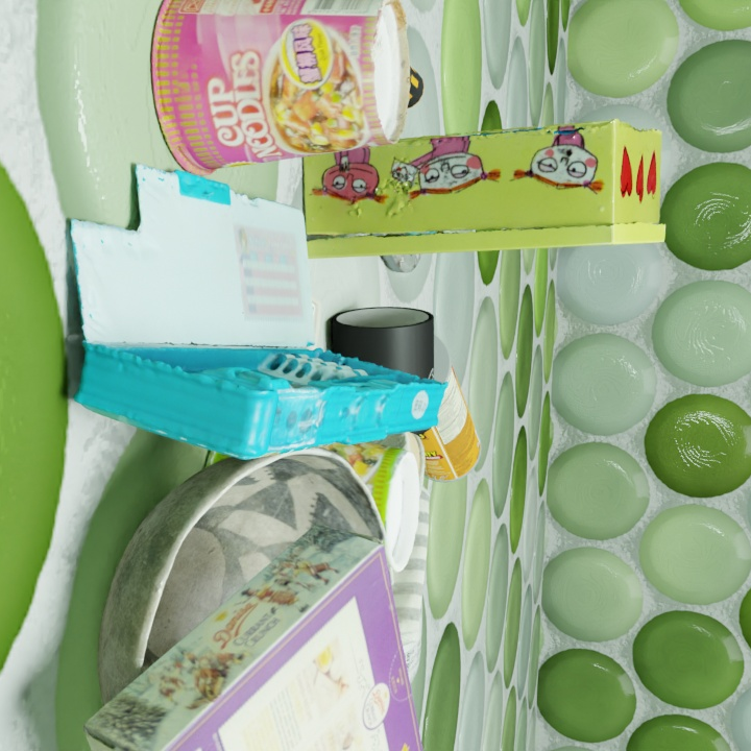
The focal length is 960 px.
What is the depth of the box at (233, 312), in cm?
48.7
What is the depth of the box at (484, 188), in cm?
65.0
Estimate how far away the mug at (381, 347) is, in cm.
76.1
